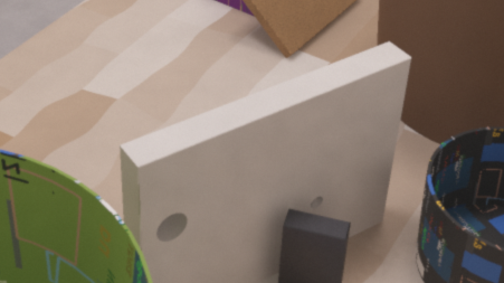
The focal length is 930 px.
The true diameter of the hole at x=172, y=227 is 23 mm.
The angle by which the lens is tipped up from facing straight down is 50 deg.
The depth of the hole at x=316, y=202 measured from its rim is 5 mm.
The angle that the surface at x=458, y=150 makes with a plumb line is 2 deg.
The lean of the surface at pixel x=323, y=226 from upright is 90 deg.
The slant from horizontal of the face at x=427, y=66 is 86 deg.
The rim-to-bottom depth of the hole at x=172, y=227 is 16 mm.
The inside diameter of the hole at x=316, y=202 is 11 mm.
